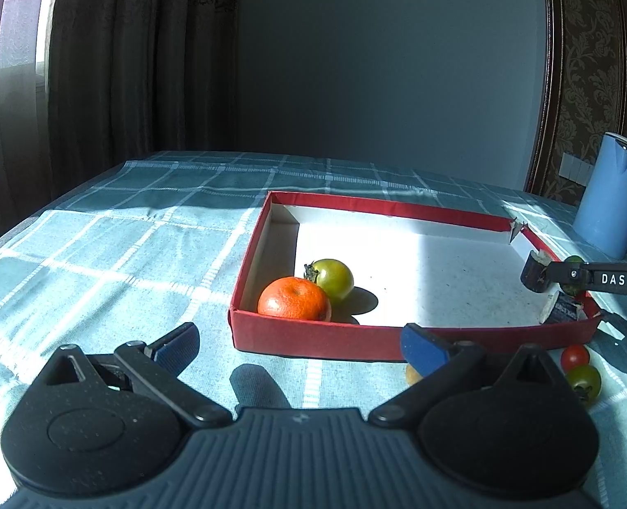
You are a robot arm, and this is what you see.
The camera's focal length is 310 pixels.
**Question:** Distance, the green tomato at [334, 278] to the spot at pixel [363, 141]? Answer in a sentence.
**Answer:** The distance separating the green tomato at [334, 278] and the spot at pixel [363, 141] is roughly 1049 mm.

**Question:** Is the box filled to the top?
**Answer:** No, it's mostly empty.

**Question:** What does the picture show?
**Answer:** A robot gripper faces a shallow box holding an orange fruit and a green tomato on a checked tablecloth, with another gripper reaching in from the right.

**Question:** The spot at pixel [253, 53] and the spot at pixel [398, 375]: which of them is farther from the lens? Answer in a sentence.
**Answer:** Between the spot at pixel [253, 53] and the spot at pixel [398, 375], the greater distance from the camera belongs to the spot at pixel [253, 53].

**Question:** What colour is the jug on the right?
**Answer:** Blue.

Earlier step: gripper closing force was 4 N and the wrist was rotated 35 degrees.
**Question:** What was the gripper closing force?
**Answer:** 4 N.

**Question:** What's the range from the camera to the green tomato at [334, 278]? Answer in a sentence.
**Answer:** Relative to the camera, the green tomato at [334, 278] sits at a depth of 205 mm.

**Question:** camera distance: the spot at pixel [89, 277] less than the spot at pixel [244, 9]?
**Answer:** yes

